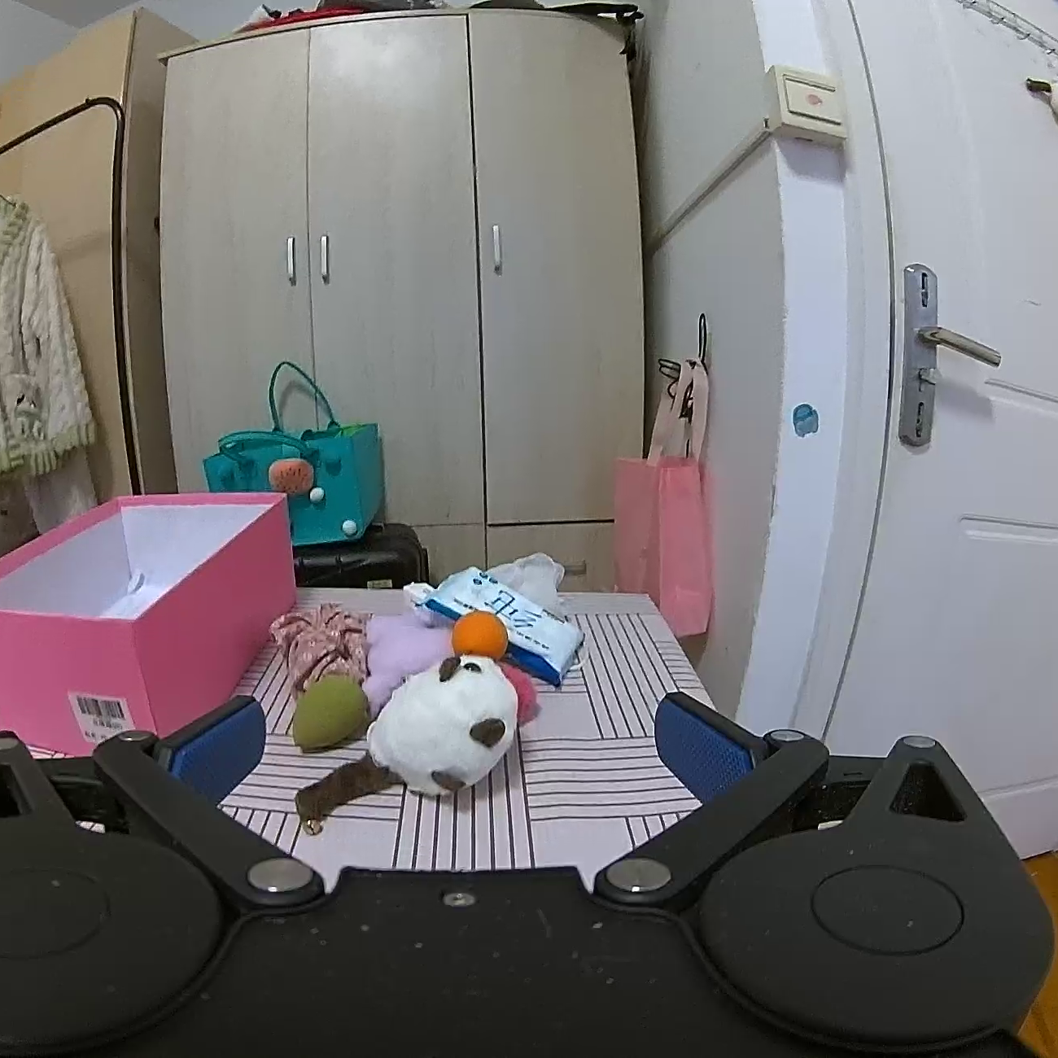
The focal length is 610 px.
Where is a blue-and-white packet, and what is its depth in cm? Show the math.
Position in the image: (540, 640)
Edges: (441, 583), (572, 661)
Size in the image = √((572 − 441)² + (661 − 583)²) = 152 px
Actual size ≈ 11.7 cm
Depth = focal length × actual size / size in the image = 610 × 11.7 / 152 = 47.0 cm
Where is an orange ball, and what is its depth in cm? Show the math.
Position in the image: (477, 633)
Edges: (453, 629), (507, 637)
Size in the image = √((507 − 453)² + (637 − 629)²) = 55 px
Actual size ≈ 3.7 cm
Depth = focal length × actual size / size in the image = 610 × 3.7 / 55 = 41.0 cm
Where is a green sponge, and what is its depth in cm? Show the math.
Position in the image: (328, 710)
Edges: (291, 729), (364, 693)
Size in the image = √((364 − 291)² + (729 − 693)²) = 81 px
Actual size ≈ 5.2 cm
Depth = focal length × actual size / size in the image = 610 × 5.2 / 81 = 39.2 cm
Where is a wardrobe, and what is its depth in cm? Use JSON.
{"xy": [400, 207], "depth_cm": 106.1}
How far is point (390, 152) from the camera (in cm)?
101.7
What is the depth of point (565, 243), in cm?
109.1
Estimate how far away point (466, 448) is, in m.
1.24
